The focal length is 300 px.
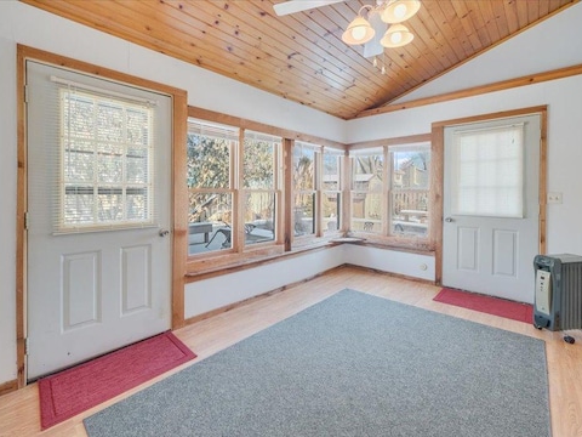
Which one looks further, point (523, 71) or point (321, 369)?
point (523, 71)

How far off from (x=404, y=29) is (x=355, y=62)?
5.44ft

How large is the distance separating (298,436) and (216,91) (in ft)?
10.1

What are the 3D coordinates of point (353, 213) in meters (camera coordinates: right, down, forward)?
(1.08, -0.10, 5.29)

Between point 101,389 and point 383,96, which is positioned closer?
point 101,389

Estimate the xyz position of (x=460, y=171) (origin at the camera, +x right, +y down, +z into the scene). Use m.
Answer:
(2.24, -0.62, 4.05)

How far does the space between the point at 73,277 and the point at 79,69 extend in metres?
1.55

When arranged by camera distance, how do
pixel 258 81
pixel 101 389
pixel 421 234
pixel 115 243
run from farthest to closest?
1. pixel 421 234
2. pixel 258 81
3. pixel 115 243
4. pixel 101 389

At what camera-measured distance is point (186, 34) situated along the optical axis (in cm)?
262

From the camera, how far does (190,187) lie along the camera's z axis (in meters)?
3.10

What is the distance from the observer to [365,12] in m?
2.95

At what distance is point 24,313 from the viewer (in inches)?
80.6

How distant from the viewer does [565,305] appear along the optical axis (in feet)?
9.09

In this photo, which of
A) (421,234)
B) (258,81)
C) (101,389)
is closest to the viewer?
(101,389)

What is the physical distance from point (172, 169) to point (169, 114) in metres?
0.50

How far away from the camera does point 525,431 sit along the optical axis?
1.68 metres

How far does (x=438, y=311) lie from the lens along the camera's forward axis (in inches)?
133

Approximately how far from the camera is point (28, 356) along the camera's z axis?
207 centimetres

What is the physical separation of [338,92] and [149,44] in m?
2.50

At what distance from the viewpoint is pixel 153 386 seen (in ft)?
6.73

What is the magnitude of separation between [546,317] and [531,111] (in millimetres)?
2279

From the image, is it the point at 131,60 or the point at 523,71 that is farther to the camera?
the point at 523,71

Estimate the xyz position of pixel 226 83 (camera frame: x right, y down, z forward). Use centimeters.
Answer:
(-71, -148, 330)
